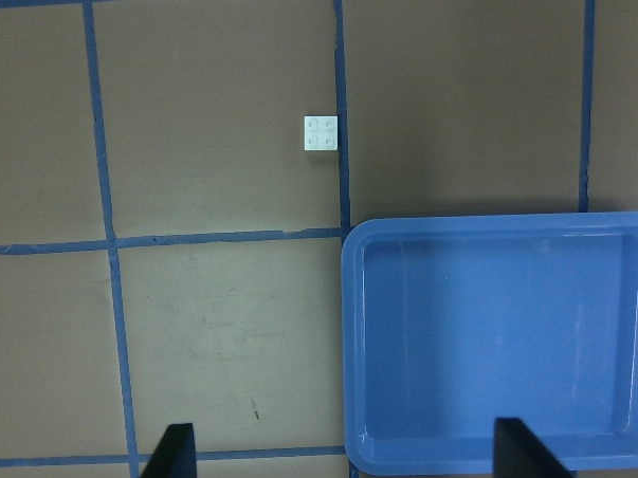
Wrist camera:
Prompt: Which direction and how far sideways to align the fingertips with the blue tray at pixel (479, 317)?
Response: right by 169 millimetres

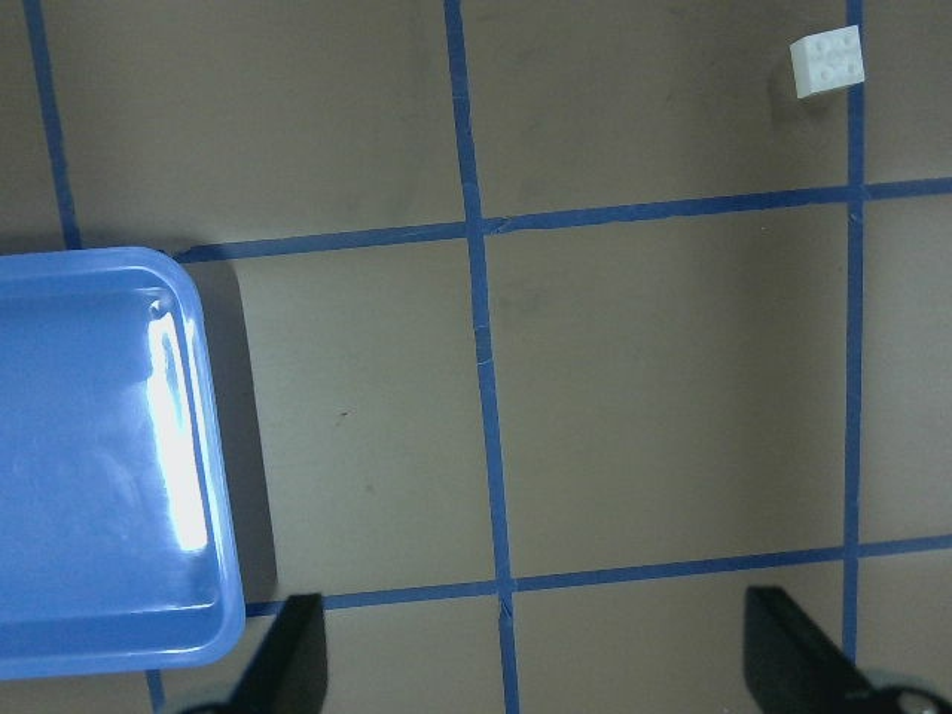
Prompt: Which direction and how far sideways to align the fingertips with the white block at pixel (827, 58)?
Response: right by 188 millimetres

